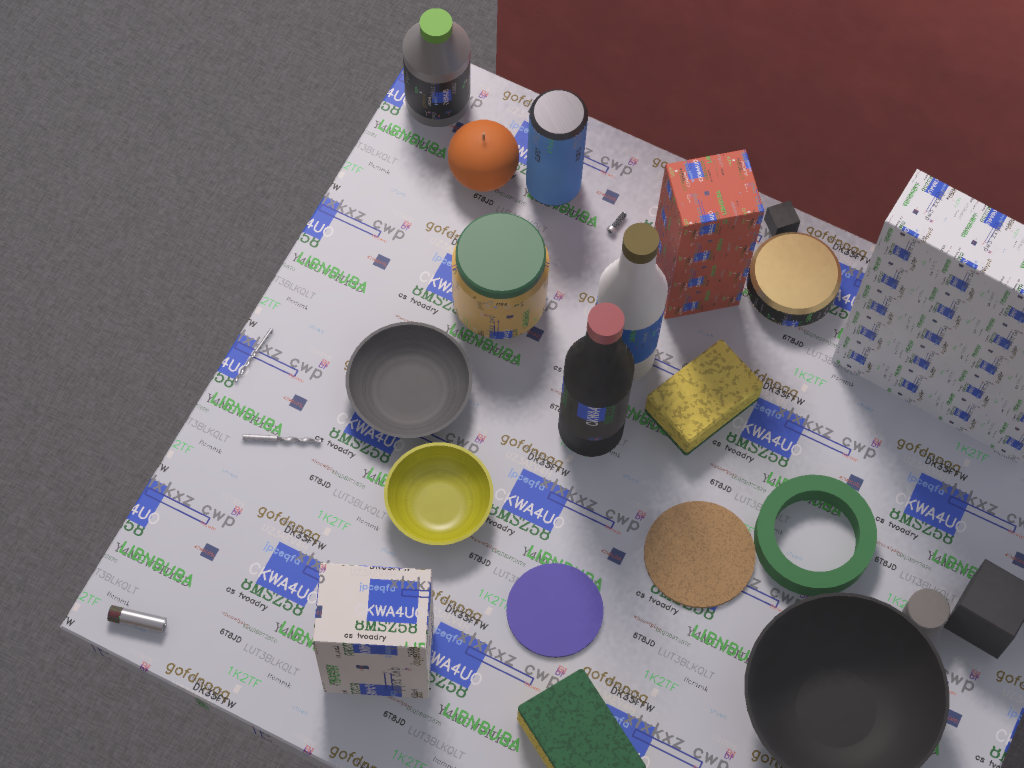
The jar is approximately 0.09 m in width.
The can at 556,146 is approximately 0.05 m in width.
